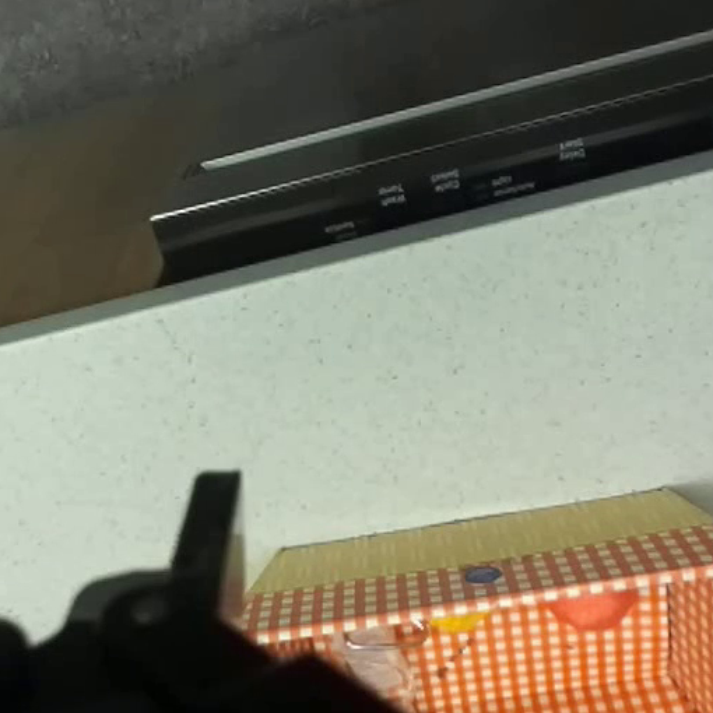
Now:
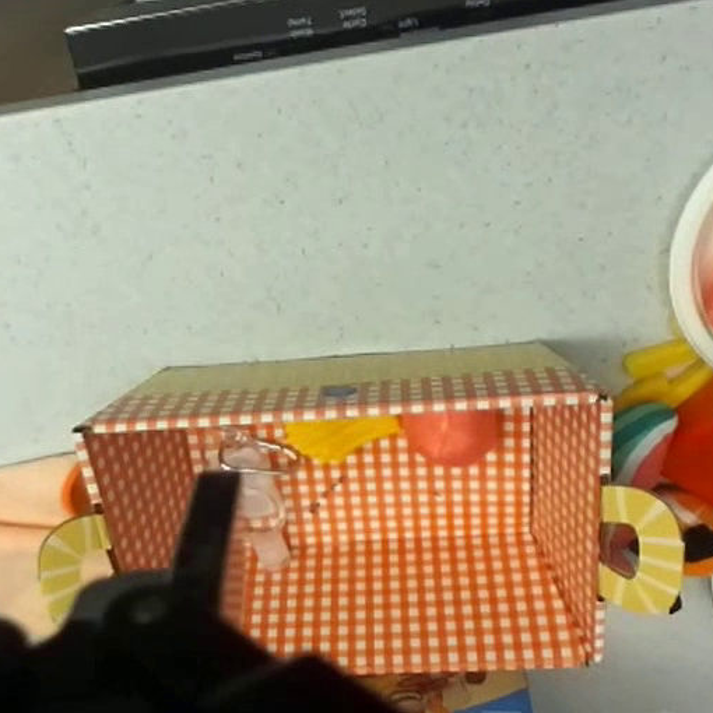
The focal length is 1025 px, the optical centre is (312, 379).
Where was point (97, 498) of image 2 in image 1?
hidden
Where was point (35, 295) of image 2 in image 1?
[142, 490]
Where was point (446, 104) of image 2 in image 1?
[561, 268]
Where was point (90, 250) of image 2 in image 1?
[197, 442]
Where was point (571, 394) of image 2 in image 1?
out of view
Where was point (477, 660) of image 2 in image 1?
out of view
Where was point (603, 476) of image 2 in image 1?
out of view
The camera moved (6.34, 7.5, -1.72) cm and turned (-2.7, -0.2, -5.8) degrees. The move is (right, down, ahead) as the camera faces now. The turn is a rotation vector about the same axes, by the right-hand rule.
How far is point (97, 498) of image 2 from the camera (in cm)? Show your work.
In image 1: hidden, so can't triangulate
Estimated depth ≈ 53.4 cm
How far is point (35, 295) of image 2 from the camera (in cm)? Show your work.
In image 1: (142, 490)
Lens distortion: small
With the camera's turn undone = (142, 490) rotated by (2.7, 0.2, 5.8) degrees = (138, 424)
Disparity in y = 424 - 295 = 129 px
Pixels from centre = 424 - 379 = 45 px
Depth = (focal length · move down - pixels from centre · move ahead) / disparity = (1025 · 7.5 - 45 · (-1.72)) / 129 = (7687.5 - (-77.4)) / 129 = 7764.9 / 129 = 60.2 cm
